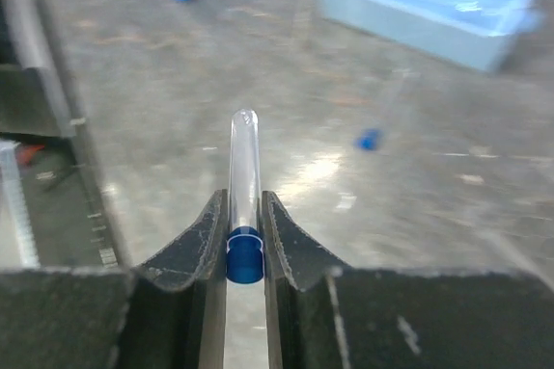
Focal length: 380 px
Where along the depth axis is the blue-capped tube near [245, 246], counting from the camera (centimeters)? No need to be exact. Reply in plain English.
The z-distance from the camera to the blue-capped tube near [245, 246] is 12 centimeters.
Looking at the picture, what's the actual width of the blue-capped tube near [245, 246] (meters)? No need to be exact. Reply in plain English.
The physical width of the blue-capped tube near [245, 246] comes out to 0.01 meters.
